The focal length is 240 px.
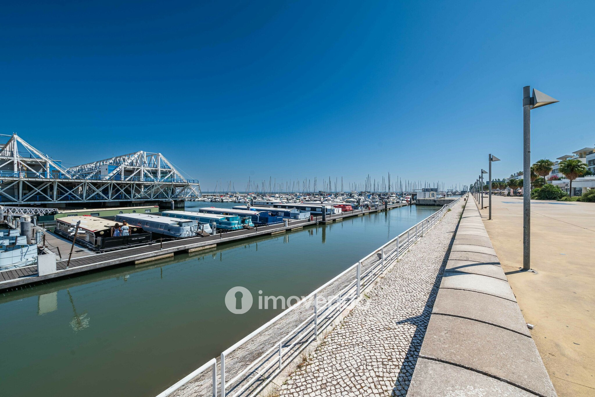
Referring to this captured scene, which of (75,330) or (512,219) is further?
(512,219)

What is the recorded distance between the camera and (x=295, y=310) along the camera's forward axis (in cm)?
881

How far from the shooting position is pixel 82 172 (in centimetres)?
6191

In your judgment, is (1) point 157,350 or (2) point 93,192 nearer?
(1) point 157,350

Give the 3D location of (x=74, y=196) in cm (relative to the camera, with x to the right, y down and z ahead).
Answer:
(-4432, -35, 4828)

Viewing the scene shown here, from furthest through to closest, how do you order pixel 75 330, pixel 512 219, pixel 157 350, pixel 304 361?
pixel 512 219 → pixel 75 330 → pixel 157 350 → pixel 304 361

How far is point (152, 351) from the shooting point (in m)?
7.27

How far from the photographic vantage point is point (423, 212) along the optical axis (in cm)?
6134

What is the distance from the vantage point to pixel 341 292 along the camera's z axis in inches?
239

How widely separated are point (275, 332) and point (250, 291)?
512 cm

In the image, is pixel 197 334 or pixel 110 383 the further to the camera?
pixel 197 334

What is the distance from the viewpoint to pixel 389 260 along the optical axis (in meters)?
10.6

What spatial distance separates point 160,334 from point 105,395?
2421mm

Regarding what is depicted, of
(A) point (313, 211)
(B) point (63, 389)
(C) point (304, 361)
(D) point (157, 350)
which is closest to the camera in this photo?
(C) point (304, 361)

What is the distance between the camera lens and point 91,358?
7.04 metres

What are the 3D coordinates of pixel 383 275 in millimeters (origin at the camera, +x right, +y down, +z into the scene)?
(3235, 2902, 9133)

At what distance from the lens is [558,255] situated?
364 inches

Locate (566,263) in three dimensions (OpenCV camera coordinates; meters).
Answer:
(9.15, 2.22, 8.28)

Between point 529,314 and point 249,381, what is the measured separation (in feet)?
19.3

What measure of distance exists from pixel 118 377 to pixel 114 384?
24cm

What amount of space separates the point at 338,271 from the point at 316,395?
11.1 m

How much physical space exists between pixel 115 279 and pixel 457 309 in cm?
1585

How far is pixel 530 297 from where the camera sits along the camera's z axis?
19.6 ft
